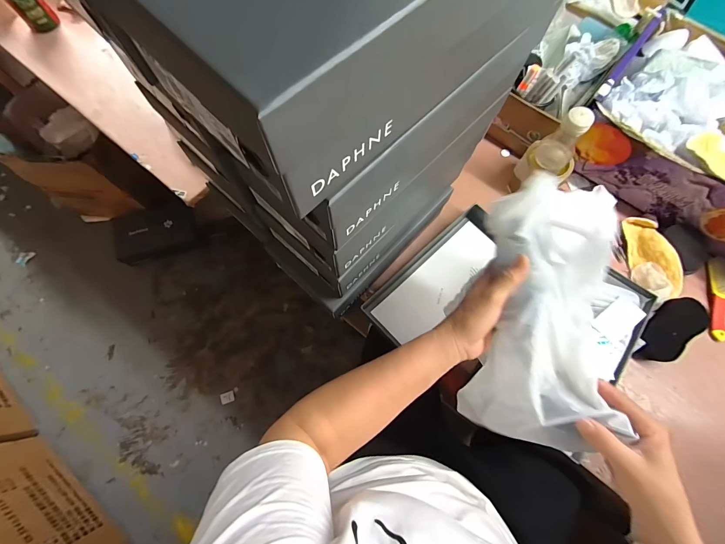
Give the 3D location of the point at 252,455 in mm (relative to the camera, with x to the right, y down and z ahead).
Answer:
(-99, 165, 297)

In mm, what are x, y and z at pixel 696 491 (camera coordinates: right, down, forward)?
(537, 353, 531)

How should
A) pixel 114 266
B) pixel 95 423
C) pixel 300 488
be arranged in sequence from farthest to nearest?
pixel 114 266 → pixel 95 423 → pixel 300 488

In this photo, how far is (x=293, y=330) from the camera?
4.059 feet

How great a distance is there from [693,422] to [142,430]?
1.46 metres

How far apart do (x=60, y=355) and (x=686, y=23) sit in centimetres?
195.6

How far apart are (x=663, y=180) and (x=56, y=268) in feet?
6.16

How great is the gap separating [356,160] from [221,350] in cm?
118.1

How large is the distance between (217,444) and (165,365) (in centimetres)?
33.7

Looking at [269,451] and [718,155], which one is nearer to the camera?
[269,451]

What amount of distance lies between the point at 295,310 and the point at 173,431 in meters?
0.58

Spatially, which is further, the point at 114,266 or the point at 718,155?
the point at 114,266

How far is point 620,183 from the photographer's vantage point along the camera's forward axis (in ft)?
2.10

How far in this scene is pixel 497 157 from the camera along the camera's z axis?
2.313 ft

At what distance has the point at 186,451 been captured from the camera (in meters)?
1.12

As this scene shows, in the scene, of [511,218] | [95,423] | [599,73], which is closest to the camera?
[511,218]

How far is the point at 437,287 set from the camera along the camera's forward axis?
0.62 m

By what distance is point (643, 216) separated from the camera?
0.66 meters

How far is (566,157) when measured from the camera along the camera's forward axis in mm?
591

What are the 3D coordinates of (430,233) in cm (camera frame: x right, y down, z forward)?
(13.1, -7.5, 64.1)

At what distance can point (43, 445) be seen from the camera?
106.1cm

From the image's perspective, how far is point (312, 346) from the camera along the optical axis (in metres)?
1.22

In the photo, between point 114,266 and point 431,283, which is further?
point 114,266
